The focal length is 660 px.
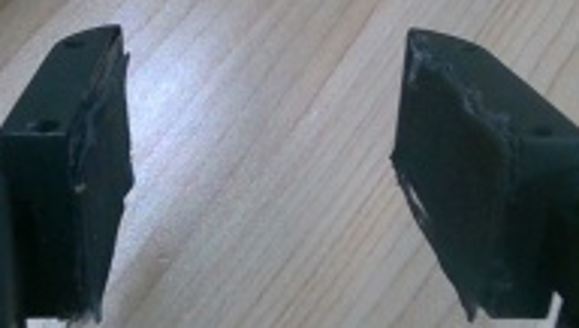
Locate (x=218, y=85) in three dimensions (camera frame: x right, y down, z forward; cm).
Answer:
(-1.7, -1.9, 15.7)

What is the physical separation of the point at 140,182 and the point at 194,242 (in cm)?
1.8

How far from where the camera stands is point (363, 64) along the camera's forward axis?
167 mm

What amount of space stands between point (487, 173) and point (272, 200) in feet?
0.230

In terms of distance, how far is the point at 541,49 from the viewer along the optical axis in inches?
7.04

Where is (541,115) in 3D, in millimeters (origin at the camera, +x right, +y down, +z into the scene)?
(31, -6, 84)

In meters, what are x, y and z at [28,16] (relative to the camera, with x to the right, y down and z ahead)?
(-0.065, -0.036, 0.154)

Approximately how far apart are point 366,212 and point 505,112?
7.0cm

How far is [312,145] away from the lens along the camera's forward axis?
156 millimetres

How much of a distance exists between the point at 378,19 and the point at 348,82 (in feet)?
0.072

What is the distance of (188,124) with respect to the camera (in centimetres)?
15.2

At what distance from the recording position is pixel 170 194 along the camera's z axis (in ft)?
0.475

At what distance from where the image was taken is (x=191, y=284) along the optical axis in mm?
139

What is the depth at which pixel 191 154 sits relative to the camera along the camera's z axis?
0.490 ft

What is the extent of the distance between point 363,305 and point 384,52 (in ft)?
0.210

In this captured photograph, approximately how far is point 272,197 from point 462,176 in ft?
0.208

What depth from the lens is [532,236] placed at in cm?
8.5

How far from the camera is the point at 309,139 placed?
0.156m
